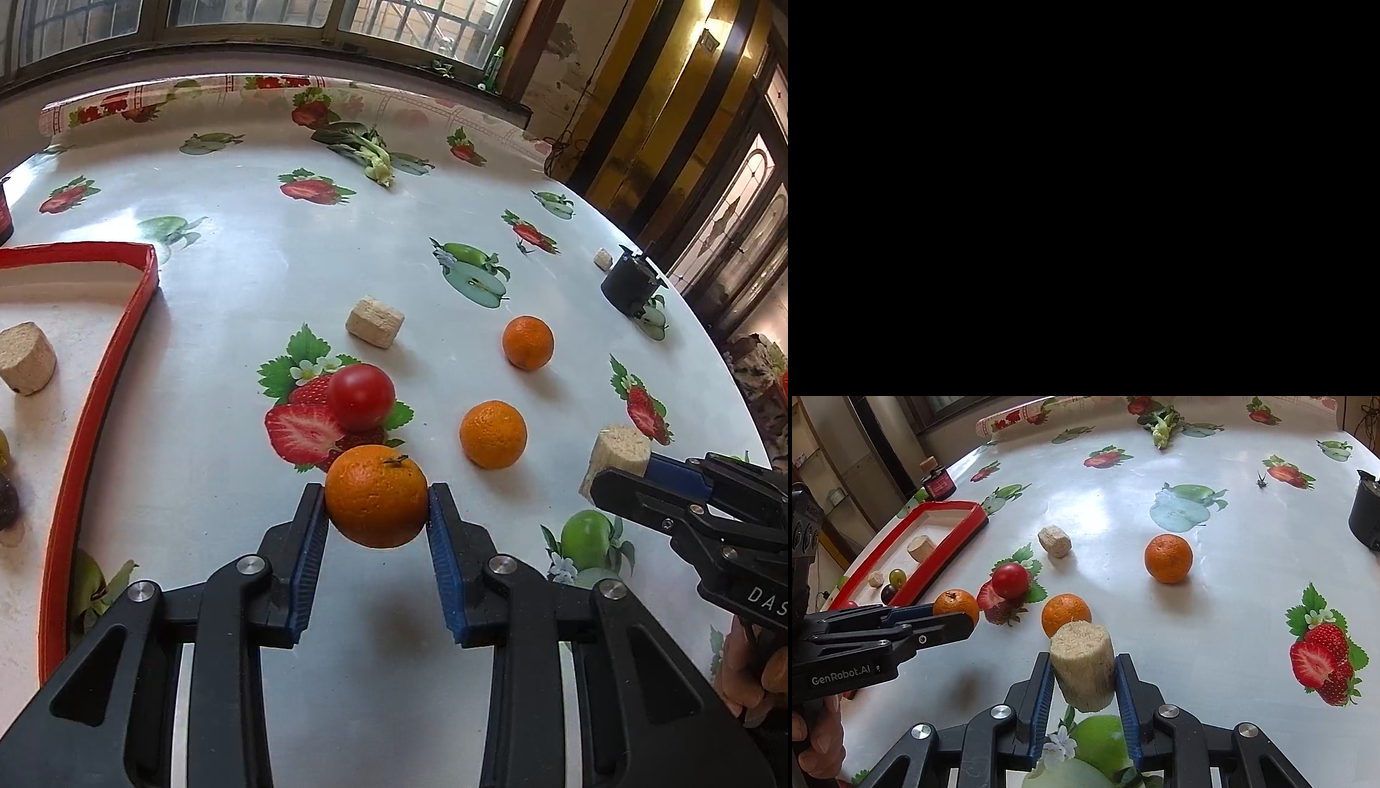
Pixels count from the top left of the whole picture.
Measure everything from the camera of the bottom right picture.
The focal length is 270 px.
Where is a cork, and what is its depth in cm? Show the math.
Location: (1082, 665)
Opposite edges: (1052, 668), (1114, 664)
Apparent span = √((1114 - 1052)² + (668 - 664)²) = 62 px
Real span ≈ 2.6 cm
Depth = focal length × real span / apparent span = 270 × 2.6 / 62 = 11.3 cm
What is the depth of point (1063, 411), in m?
0.50
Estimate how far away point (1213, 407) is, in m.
0.41
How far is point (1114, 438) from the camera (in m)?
0.42
